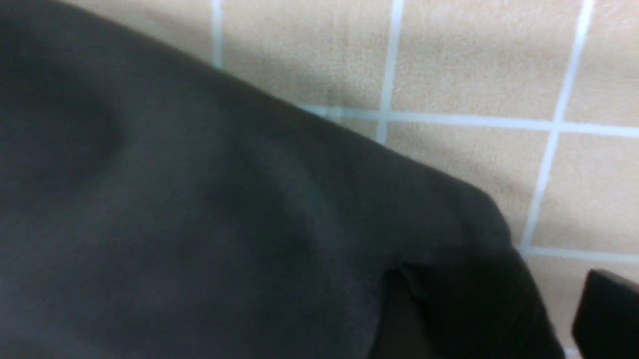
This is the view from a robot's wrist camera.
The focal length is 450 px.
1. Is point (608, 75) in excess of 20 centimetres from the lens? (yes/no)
No.
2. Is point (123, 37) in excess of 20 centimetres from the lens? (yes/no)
No.
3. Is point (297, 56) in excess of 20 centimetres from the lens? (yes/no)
No.
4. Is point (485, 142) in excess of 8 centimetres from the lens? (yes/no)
Yes.
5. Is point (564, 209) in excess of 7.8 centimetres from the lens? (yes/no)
Yes.
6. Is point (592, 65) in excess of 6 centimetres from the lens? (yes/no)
Yes.
